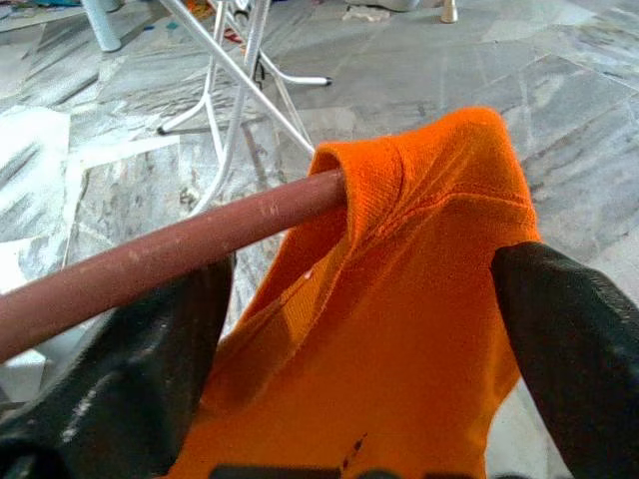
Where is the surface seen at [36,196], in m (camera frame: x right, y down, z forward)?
(-0.799, -0.111, 1.147)

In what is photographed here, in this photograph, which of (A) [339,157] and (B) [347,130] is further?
(B) [347,130]

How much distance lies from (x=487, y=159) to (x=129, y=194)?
1166 mm

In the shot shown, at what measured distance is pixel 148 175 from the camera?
1.16m

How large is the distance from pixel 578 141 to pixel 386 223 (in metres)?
1.23

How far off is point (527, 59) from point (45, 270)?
152.5 centimetres

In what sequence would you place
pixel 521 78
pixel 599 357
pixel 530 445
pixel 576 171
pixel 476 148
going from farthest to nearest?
pixel 521 78, pixel 576 171, pixel 530 445, pixel 476 148, pixel 599 357

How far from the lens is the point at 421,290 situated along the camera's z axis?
0.11 metres

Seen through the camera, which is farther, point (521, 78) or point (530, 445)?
point (521, 78)

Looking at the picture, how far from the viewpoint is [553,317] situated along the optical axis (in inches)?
2.88

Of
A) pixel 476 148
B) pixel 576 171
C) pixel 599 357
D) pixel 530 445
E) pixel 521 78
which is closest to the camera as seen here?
pixel 599 357

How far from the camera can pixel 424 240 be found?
4.03 inches

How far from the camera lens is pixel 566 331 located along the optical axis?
0.229ft

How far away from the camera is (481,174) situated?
0.10 meters

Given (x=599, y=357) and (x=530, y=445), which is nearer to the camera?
(x=599, y=357)

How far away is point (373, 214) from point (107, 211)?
3.827 feet

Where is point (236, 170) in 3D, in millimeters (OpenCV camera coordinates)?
(-231, -181, 1135)

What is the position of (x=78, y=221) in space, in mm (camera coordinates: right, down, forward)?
(-639, -38, 1078)

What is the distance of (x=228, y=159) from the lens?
92.5 centimetres

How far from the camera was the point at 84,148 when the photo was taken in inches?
49.19

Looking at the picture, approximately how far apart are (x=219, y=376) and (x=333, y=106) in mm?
1248

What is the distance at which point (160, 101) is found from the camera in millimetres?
1356

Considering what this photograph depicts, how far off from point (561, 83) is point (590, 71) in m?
0.11
